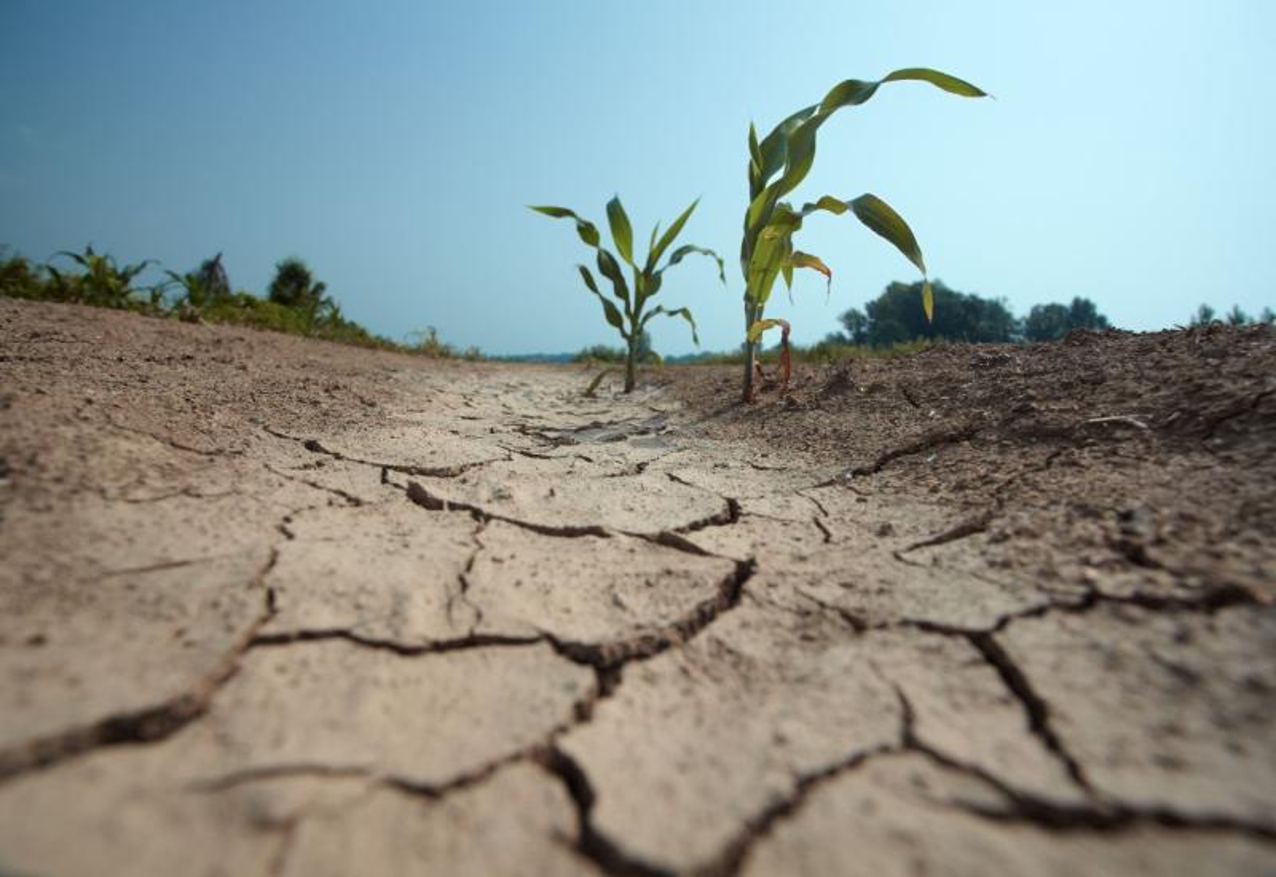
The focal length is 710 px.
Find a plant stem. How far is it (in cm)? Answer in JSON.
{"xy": [750, 350], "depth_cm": 87.6}
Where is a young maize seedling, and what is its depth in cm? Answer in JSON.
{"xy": [785, 220], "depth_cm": 75.8}
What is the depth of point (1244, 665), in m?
0.329
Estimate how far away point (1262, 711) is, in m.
0.314
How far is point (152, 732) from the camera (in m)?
0.314
